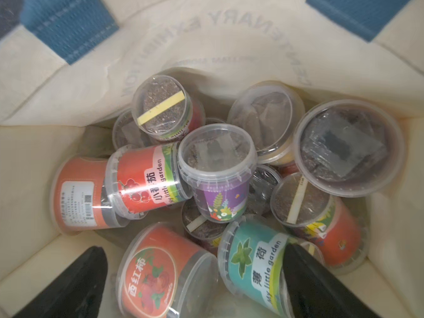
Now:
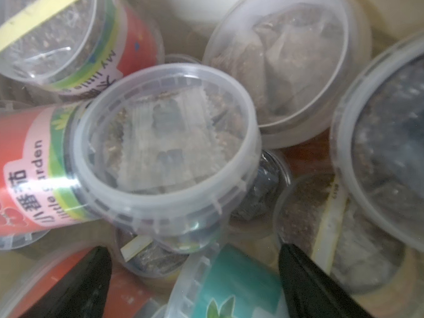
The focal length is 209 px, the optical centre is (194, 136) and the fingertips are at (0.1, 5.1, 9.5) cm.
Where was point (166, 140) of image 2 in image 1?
[215, 156]
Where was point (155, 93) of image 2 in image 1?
[206, 137]
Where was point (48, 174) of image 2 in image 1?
[164, 173]
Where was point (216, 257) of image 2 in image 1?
[241, 223]
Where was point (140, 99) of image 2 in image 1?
[200, 140]
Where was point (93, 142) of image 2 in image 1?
[183, 158]
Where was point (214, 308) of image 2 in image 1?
[240, 245]
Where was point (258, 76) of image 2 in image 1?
[256, 128]
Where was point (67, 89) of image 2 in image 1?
[167, 137]
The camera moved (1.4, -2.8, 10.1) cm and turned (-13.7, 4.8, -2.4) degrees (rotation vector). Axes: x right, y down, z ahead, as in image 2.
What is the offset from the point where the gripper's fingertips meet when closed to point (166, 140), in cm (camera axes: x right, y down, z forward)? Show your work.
Same point in image 1: (215, 156)
Lens distortion: small
With the camera's turn undone = (215, 156) rotated by (13.7, -4.8, 2.4) degrees = (198, 106)
Shift in y = 106 − 140 = -34 px
Pixels from centre = 106 − 136 = -30 px
Depth = (focal length × move down − pixels from centre × move ahead) / shift = (209 × (-2.8) − (-30) × 10.1) / (-34) = (-585.2 − (-303)) / (-34) = -282.2 / (-34) = 8.3 cm
Right of the camera = (x − centre x) × depth / focal length = (166 − 194) × 8.3 / 209 = -1.1 cm
Down from the camera = (y − centre y) × depth / focal length = (140 − 136) × 8.3 / 209 = 0.2 cm
From the fingertips = (right, down, depth) − fingertips = (-1.1, 0.2, 8.3) − (0.1, 5.1, 9.5) = (-1.2, -4.9, -1.2) cm
Would closing now pinch that exact spot? no
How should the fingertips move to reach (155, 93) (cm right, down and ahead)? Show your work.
Same point in image 1: (206, 137)
Lens distortion: small
With the camera's turn undone = (206, 137) rotated by (13.7, -4.8, 2.4) degrees = (190, 86)
Shift in x = 190 − 155 = 35 px
Pixels from centre = 190 − 194 = -4 px
Depth = (focal length × move right − pixels from centre × move ahead) / shift = (209 × 1.4 − (-4) × 10.1) / 35 = (292.6 − (-40.4)) / 35 = 333 / 35 = 9.5 cm
Right of the camera ≈ -1.8 cm
Down from the camera ≈ -1.8 cm
From the fingertips = (right, down, depth) − fingertips = (-1.8, -1.8, 9.5) − (0.1, 5.1, 9.5) = (-1.9, -6.9, 0.0) cm
Would closing now pinch that exact spot? no
